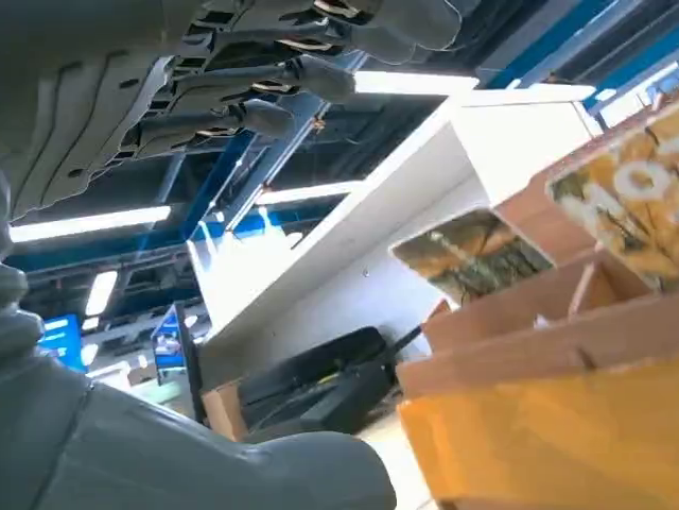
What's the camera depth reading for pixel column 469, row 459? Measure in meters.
0.174 meters
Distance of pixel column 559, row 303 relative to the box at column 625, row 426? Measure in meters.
0.045 meters
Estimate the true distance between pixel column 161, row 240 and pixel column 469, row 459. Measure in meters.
4.576 meters
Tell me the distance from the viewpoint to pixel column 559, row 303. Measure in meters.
0.151 meters
